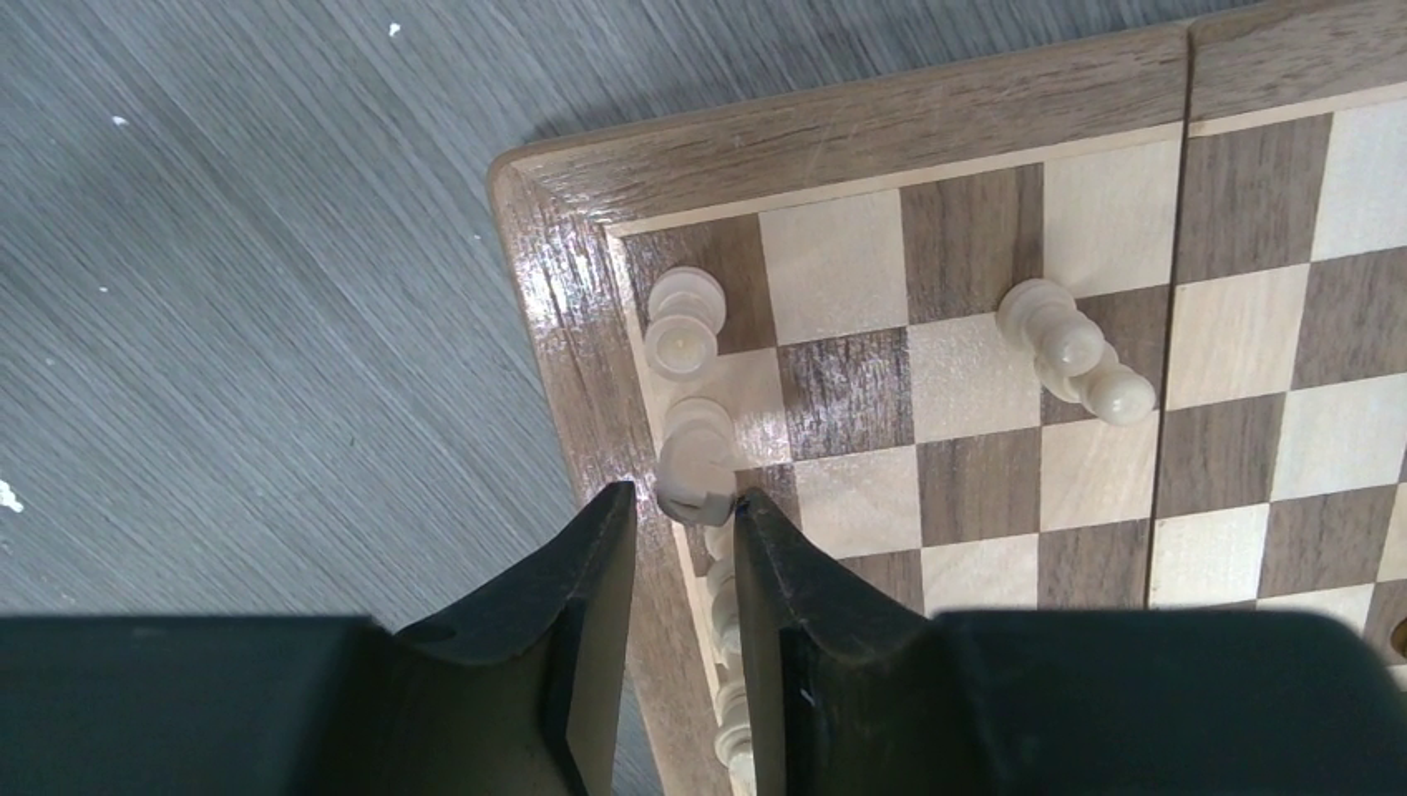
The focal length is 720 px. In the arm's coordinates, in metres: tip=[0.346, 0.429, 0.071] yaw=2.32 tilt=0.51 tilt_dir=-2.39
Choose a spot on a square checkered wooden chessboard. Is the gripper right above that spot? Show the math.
Square checkered wooden chessboard: at (1281, 468)
Where the gripper would land: (680, 493)
Gap right in the image ≈ 0.147 m
Gap up in the image ≈ -0.006 m (as if seen from straight overhead; perspective puts the point's pixel above the landing spot)
Image right, in the arm's axes = (cos(yaw), sin(yaw)) = (cos(2.32), sin(2.32)) = (-0.681, 0.732)
Image up, in the arm's axes = (-sin(yaw), cos(yaw)) = (-0.732, -0.681)
Move = gap right × image right + gap up × image up = 0.147 × (-0.681, 0.732) + (-0.006) × (-0.732, -0.681) = (-0.096, 0.112) m
Target = tip + move = (0.346, 0.429) + (-0.096, 0.112) = (0.250, 0.541) m
Length of the move = √((-0.096)² + 0.112²) = 0.148 m
Lined up (within 0.02 m)? 0.148 ≥ 0.02, so no
